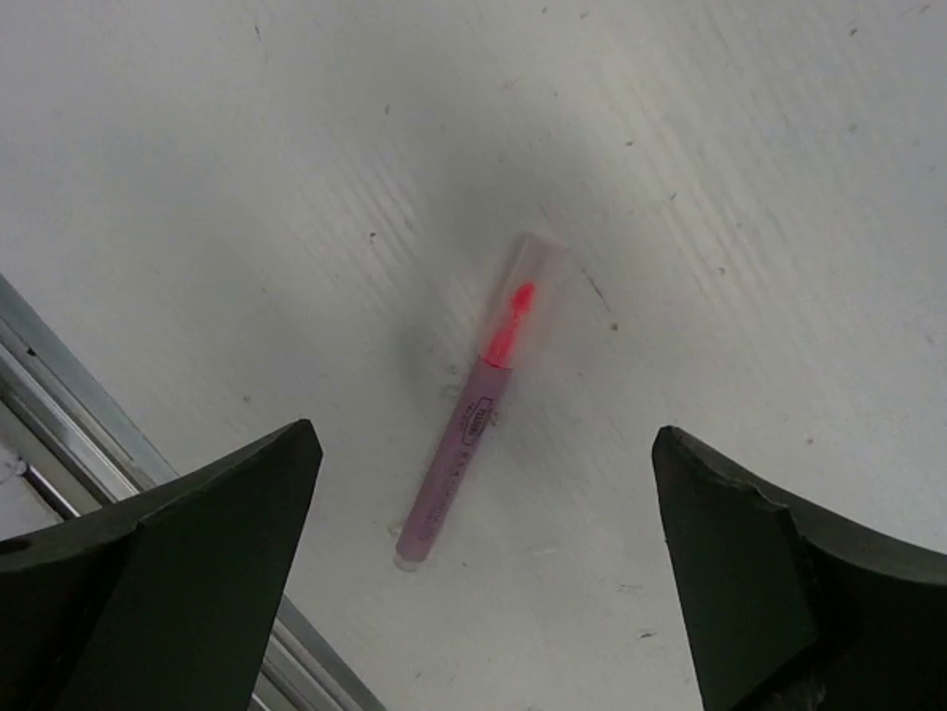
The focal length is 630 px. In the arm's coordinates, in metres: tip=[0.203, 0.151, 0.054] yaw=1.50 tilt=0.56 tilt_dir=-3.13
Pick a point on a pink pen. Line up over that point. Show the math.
Pink pen: pixel (518, 294)
Spot straight below the gripper: (496, 382)
Error right in the image ≈ 0.006 m
Error up in the image ≈ 0.027 m
Image right, in the arm's axes = (cos(yaw), sin(yaw)) = (cos(1.50), sin(1.50)) = (0.071, 0.997)
Image up, in the arm's axes = (-sin(yaw), cos(yaw)) = (-0.997, 0.071)
Move = error right × image right + error up × image up = 0.006 × (0.071, 0.997) + 0.027 × (-0.997, 0.071) = (-0.026, 0.008) m
New position = tip + move = (0.203, 0.151) + (-0.026, 0.008) = (0.177, 0.159) m
Distance to move = √((-0.026)² + 0.008²) = 0.027 m
Lined up to begin with (within 0.02 m)? 0.027 ≥ 0.02, so no
